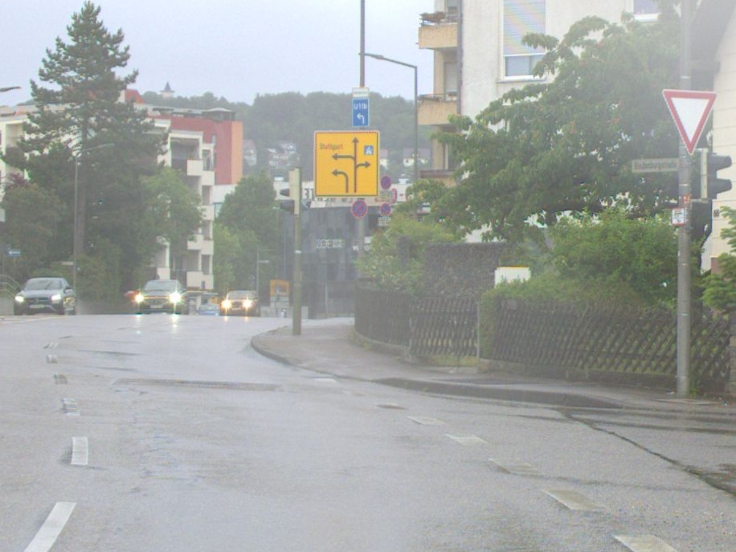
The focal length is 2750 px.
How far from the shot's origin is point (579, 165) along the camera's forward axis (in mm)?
41736

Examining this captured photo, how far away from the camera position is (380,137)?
6253cm

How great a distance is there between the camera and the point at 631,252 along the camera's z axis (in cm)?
3624

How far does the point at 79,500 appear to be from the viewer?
1678 centimetres

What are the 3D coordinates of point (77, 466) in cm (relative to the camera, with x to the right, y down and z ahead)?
(-204, 133, 1953)

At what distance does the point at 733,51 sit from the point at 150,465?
20.7 m

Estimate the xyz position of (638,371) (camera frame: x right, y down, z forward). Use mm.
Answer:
(3253, 1137, 32992)

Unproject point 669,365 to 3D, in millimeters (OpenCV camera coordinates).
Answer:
(3574, 1047, 32511)

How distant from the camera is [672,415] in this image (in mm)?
28121

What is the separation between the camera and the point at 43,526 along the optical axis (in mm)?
15170

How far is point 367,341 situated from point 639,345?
12.4m

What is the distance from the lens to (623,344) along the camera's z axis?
33199mm

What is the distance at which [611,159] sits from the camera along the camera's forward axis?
139 feet

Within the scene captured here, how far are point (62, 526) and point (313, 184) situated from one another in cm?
4753

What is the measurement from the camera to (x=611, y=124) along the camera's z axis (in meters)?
41.9
